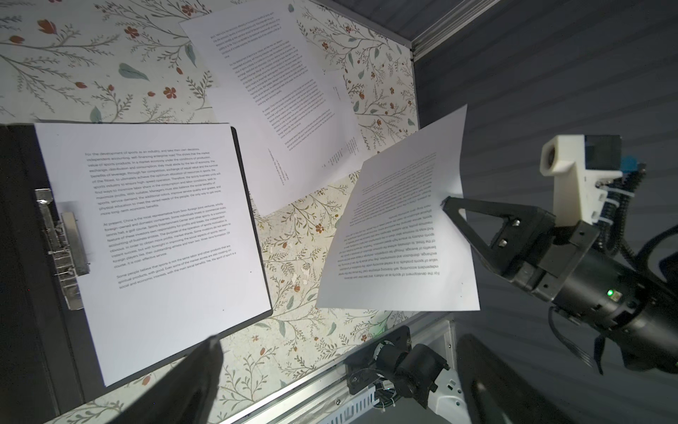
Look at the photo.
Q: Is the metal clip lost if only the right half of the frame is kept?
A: Yes
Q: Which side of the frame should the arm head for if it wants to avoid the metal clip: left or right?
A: Right
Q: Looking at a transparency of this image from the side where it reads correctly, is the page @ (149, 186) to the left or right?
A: Left
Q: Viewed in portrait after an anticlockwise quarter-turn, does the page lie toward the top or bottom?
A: Bottom
